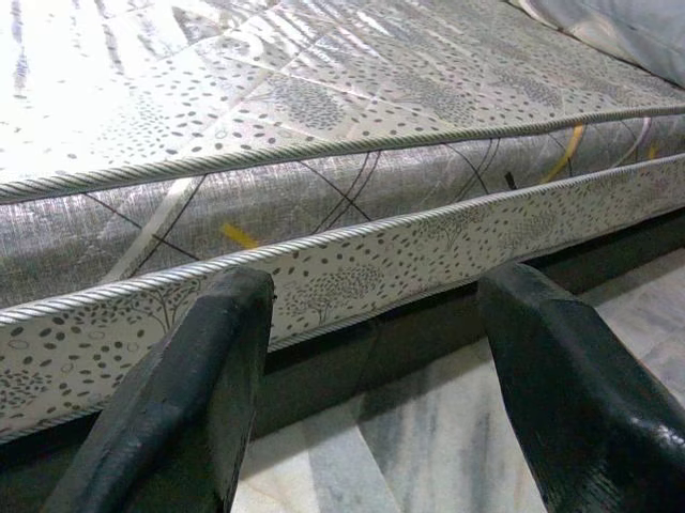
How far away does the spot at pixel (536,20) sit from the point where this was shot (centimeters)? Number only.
82.8

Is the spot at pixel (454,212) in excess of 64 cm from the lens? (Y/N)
N.

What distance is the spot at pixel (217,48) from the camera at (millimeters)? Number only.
447

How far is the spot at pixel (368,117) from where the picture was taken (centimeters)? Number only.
39.9

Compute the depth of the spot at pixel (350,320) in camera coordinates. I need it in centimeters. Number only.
47.3

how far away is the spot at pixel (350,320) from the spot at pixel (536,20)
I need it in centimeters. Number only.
72.0

